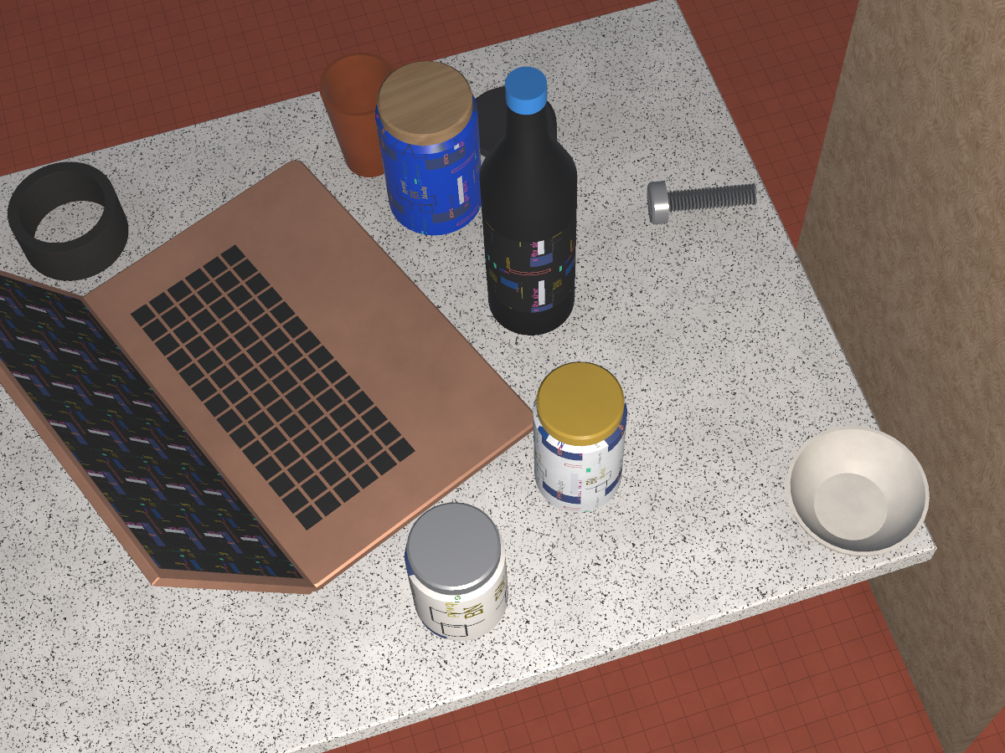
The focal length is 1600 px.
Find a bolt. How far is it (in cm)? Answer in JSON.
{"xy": [695, 199], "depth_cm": 142.0}
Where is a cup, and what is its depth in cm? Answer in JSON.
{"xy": [355, 94], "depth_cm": 144.3}
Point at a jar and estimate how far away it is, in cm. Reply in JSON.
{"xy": [430, 147], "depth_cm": 132.2}
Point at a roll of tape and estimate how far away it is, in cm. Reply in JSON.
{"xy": [54, 194], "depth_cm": 145.1}
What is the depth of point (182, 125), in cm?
262.4
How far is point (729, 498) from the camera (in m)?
1.314
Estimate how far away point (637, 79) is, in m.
1.515
